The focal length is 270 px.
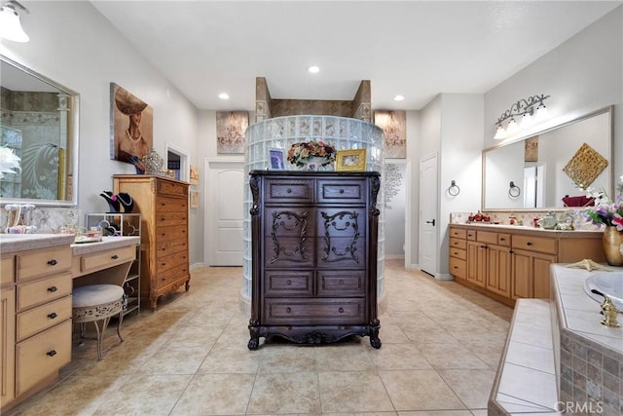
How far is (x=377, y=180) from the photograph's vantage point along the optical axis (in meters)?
2.10

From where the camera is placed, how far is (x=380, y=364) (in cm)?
187

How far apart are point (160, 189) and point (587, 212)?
4021 millimetres

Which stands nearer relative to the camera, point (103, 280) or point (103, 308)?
point (103, 308)

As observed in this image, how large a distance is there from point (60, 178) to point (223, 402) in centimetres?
214

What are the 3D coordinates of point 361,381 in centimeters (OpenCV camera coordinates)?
(32, 110, 169)

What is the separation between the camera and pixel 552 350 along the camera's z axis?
55.9 inches

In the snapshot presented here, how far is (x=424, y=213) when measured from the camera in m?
4.80

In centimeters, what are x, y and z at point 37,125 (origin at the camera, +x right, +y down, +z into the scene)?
(-204, -62, 197)

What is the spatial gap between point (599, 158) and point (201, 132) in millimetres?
5568

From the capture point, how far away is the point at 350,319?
211 centimetres

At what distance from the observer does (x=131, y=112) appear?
9.99 ft

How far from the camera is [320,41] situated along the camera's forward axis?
3.04 meters

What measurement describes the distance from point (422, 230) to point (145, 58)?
4973 millimetres

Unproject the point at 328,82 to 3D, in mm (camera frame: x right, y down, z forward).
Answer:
(257, -1894, 4000)

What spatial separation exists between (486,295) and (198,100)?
540 cm

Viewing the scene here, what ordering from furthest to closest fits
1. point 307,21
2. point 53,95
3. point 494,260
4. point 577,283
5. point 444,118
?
point 444,118, point 494,260, point 307,21, point 53,95, point 577,283

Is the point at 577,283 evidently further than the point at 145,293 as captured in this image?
No

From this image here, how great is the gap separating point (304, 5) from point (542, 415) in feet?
10.5

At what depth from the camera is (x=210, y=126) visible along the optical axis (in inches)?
199

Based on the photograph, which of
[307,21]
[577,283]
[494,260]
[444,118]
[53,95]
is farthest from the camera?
[444,118]

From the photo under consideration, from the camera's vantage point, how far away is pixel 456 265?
4090 millimetres

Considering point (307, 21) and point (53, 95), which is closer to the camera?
point (53, 95)
